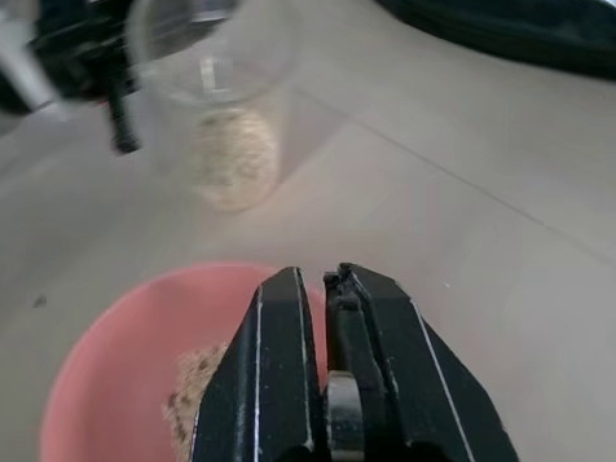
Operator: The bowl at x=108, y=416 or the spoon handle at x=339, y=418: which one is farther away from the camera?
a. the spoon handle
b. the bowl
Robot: b.
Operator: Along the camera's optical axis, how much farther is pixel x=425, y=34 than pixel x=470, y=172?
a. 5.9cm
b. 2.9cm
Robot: a.
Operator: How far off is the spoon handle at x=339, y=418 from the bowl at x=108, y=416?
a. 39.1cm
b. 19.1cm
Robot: b.
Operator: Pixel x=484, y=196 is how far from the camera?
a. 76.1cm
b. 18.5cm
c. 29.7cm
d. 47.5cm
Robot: c.
